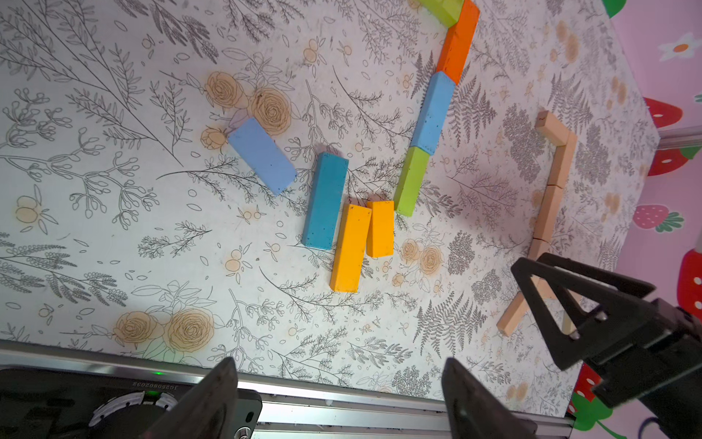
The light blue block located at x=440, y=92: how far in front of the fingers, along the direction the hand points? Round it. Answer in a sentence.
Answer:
Along where the gripper points, the separation between its tips and the light blue block located at x=440, y=92 is 10 inches.
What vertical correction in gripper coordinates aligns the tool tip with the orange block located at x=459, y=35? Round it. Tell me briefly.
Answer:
Move 6 inches up.
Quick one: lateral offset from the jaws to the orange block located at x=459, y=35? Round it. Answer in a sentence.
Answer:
Measured sideways from the fingers, the position of the orange block located at x=459, y=35 is 5 inches right.
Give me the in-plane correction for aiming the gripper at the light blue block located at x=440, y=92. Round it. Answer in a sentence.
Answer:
To aim the arm at the light blue block located at x=440, y=92, jog it 5 inches right and 4 inches up.
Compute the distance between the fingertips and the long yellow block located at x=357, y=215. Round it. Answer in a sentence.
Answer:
The long yellow block located at x=357, y=215 lies roughly 7 inches from the fingertips.
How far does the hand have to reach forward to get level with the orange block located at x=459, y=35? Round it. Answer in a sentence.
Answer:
Along the tool axis, the orange block located at x=459, y=35 sits beyond the tool tip by 11 inches.
